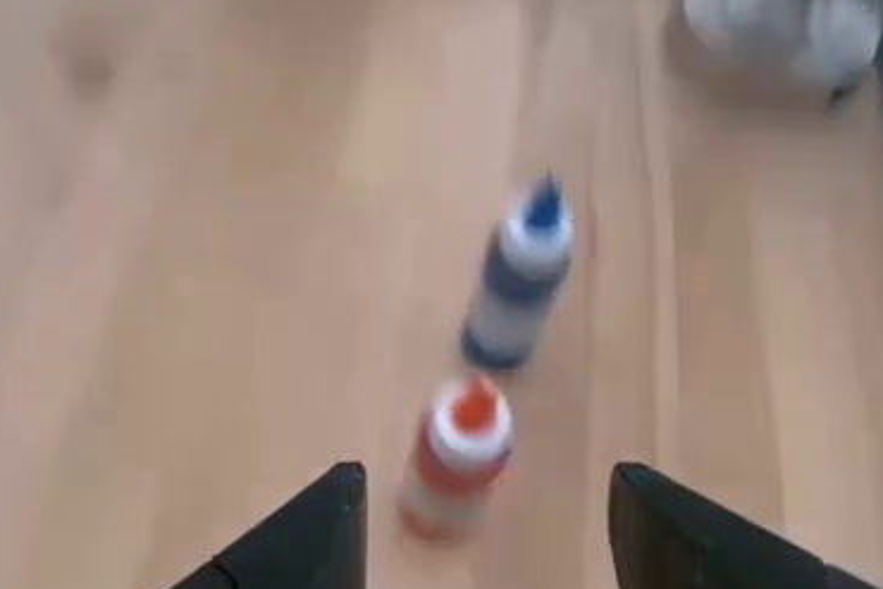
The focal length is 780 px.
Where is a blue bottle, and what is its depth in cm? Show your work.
Pixel: (528, 261)
Edge pixels: (488, 259), (557, 290)
Size in pixels = √((557 − 488)² + (290 − 259)²) = 76 px
Real size ≈ 3.1 cm
Distance = focal length × real size / size in pixels = 780 × 3.1 / 76 = 31.8 cm
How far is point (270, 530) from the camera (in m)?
0.084
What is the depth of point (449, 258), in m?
0.412
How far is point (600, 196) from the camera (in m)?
0.441
